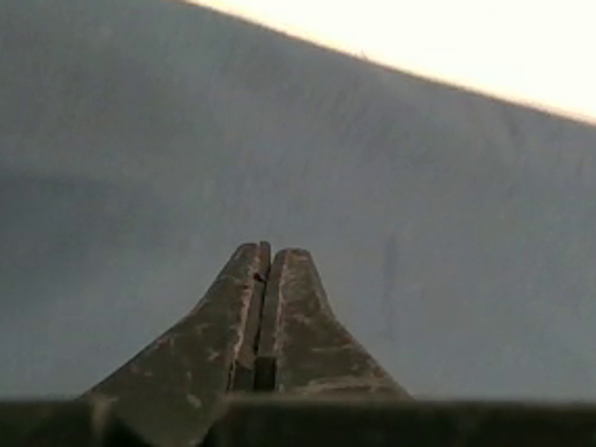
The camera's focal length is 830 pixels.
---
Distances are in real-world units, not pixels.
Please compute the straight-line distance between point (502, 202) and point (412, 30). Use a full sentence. Point (412, 30) lies at a distance from point (502, 202) of about 2.4 in.
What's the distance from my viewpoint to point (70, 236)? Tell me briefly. The camera sees point (70, 236) at a depth of 7.3 in.
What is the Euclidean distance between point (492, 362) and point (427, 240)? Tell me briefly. distance from point (492, 362) to point (427, 240) is roughly 1.9 in
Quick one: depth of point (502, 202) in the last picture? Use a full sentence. The depth at point (502, 202) in the last picture is 9.6 in.
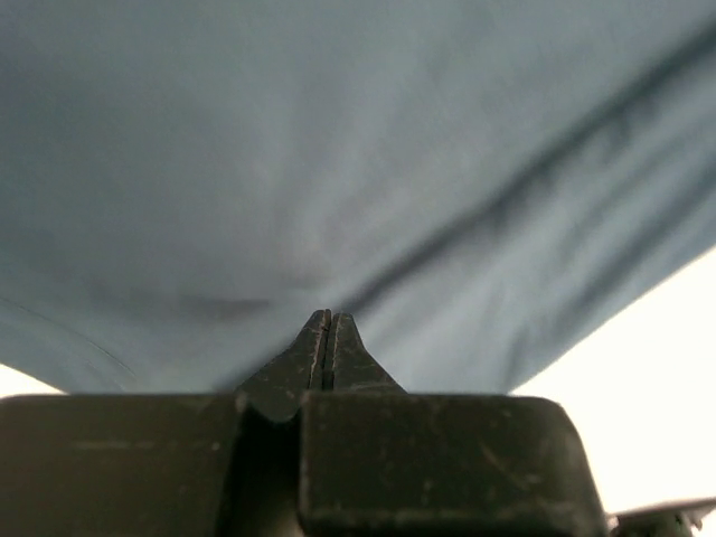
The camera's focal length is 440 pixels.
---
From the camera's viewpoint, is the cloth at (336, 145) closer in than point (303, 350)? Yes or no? no
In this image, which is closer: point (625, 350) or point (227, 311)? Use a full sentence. Between point (625, 350) and point (227, 311), the lens is nearest to point (227, 311).
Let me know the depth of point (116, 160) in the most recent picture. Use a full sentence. Looking through the camera, point (116, 160) in the most recent picture is about 4.8 in away.
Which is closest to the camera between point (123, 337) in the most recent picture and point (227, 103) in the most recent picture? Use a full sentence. The nearer to the camera, of point (123, 337) in the most recent picture and point (227, 103) in the most recent picture, is point (227, 103) in the most recent picture.
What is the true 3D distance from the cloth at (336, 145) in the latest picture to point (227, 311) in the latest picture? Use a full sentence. The segment joining the cloth at (336, 145) in the latest picture and point (227, 311) in the latest picture has a length of 2.9 in.
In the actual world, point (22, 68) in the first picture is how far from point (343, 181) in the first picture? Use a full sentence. Point (22, 68) in the first picture and point (343, 181) in the first picture are 3.4 in apart.
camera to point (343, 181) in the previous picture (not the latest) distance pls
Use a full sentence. The estimated depth of point (343, 181) in the previous picture (not the latest) from the camera is 8.5 in.
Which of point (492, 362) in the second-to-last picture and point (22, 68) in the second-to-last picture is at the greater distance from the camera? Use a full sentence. Seen from the camera, of point (492, 362) in the second-to-last picture and point (22, 68) in the second-to-last picture the further one is point (492, 362) in the second-to-last picture.
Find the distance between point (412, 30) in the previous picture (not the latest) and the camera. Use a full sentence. In camera coordinates, point (412, 30) in the previous picture (not the latest) has a depth of 8.5 in.
